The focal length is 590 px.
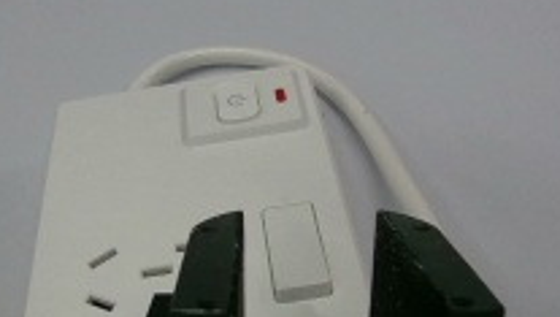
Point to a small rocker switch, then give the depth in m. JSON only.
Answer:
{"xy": [296, 253], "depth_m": 0.143}

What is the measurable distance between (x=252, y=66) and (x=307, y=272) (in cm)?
11.7

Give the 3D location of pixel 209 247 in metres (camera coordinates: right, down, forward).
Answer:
(-0.011, 0.014, 0.089)

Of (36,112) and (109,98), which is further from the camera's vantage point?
(36,112)

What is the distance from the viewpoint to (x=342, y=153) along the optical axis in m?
0.203

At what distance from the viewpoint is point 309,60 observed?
0.789 ft

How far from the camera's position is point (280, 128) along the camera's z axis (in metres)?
0.176

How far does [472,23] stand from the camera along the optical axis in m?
0.250

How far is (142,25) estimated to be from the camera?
0.271m

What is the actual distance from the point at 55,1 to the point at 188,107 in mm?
148

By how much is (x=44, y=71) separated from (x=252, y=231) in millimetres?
148

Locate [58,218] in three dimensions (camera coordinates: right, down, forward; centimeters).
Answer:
(-6.2, 1.7, 16.0)

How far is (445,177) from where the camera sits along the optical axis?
192mm

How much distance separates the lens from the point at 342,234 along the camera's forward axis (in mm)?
147

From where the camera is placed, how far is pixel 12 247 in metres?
0.185

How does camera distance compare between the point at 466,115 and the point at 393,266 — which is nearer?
the point at 393,266

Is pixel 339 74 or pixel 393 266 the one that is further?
pixel 339 74

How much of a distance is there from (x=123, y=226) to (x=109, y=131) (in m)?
0.040
